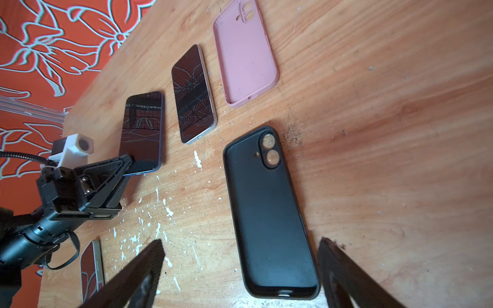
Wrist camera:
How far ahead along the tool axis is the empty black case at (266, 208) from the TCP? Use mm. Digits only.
71
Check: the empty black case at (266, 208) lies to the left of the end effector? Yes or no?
No
